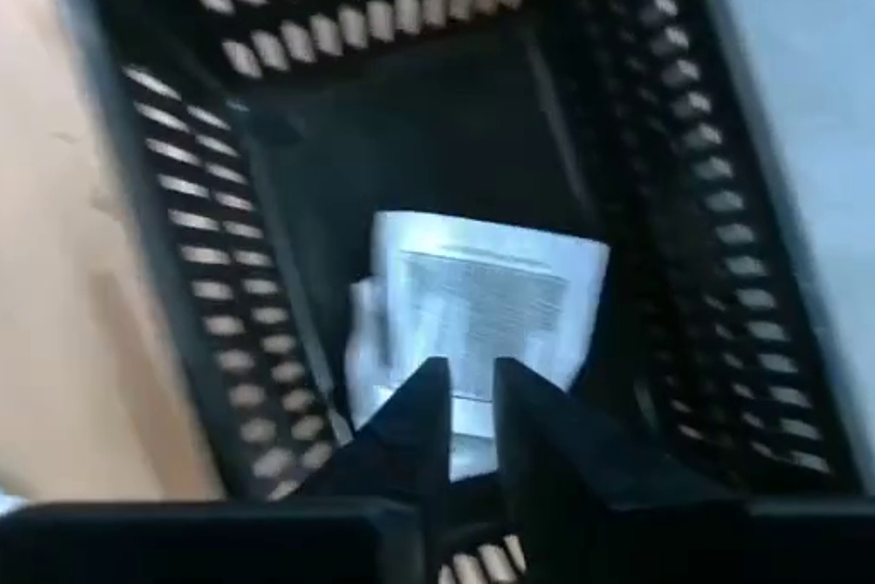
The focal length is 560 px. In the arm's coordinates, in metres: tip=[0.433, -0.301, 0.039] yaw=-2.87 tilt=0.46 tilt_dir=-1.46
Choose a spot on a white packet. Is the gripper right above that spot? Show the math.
White packet: pixel (488, 309)
Going straight down, the gripper lands at: (456, 368)
Offset right in the image ≈ 0.008 m
Offset up in the image ≈ 0.015 m
Image right, in the arm's axes = (cos(yaw), sin(yaw)) = (cos(-2.87), sin(-2.87)) = (-0.963, -0.268)
Image up, in the arm's axes = (-sin(yaw), cos(yaw)) = (0.268, -0.963)
Move = offset right · image right + offset up · image up = 0.008 · (-0.963, -0.268) + 0.015 · (0.268, -0.963) = (-0.004, -0.017) m
New position = tip + move = (0.433, -0.301) + (-0.004, -0.017) = (0.429, -0.318) m
Distance to move = √((-0.004)² + (-0.017)²) = 0.017 m
Lined up (within 0.02 m)? 0.017 < 0.02, so yes
